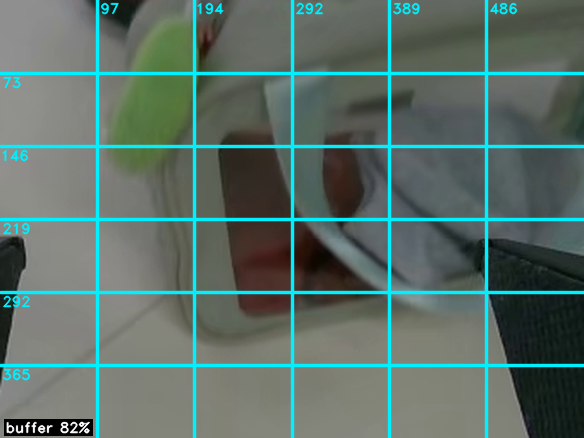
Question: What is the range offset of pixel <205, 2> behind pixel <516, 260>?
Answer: About 14.9cm

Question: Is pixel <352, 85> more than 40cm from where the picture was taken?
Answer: No

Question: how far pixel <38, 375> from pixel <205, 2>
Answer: About 19.1cm

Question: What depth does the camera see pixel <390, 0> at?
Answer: About 25.1cm

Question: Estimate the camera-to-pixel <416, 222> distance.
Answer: About 32.6cm

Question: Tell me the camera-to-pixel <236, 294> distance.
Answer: About 30.8cm

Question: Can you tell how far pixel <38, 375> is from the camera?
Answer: About 31.2cm

